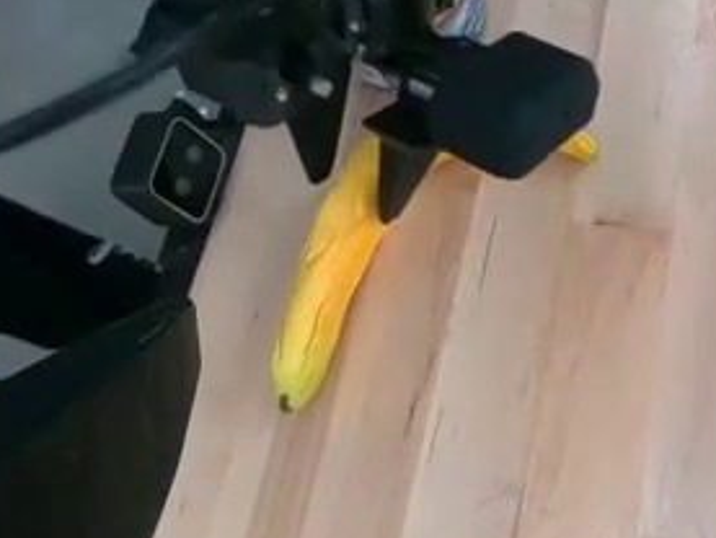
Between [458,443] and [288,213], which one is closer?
[458,443]

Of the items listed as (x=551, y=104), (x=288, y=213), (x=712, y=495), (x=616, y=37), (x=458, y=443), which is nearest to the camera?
(x=551, y=104)

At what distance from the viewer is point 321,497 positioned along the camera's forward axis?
14.47 inches

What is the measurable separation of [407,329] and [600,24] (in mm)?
175

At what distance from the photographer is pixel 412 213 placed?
1.313ft

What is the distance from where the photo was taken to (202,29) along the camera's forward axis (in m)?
0.266

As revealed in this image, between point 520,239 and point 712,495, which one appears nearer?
point 712,495

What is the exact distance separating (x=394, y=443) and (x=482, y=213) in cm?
10.9

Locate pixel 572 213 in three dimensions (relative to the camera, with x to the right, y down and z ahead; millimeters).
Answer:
(95, -25, 366)

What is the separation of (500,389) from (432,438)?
35 mm

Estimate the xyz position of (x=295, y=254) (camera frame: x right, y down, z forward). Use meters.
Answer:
(-0.029, -0.008, 0.419)

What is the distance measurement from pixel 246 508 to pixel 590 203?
0.201m

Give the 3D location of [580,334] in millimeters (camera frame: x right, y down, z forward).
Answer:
(92, 27, 346)

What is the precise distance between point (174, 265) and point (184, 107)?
0.081 metres

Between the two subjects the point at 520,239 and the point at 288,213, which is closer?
the point at 520,239

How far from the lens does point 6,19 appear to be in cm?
203.1

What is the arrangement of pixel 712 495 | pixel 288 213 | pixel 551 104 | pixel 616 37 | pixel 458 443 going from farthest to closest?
1. pixel 288 213
2. pixel 616 37
3. pixel 458 443
4. pixel 712 495
5. pixel 551 104

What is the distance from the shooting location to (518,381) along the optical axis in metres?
0.350

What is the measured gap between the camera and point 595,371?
0.338m

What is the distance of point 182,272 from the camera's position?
1.450ft

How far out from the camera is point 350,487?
36.4 cm

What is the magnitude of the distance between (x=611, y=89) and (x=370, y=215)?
127mm

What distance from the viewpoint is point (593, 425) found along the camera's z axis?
0.332 meters
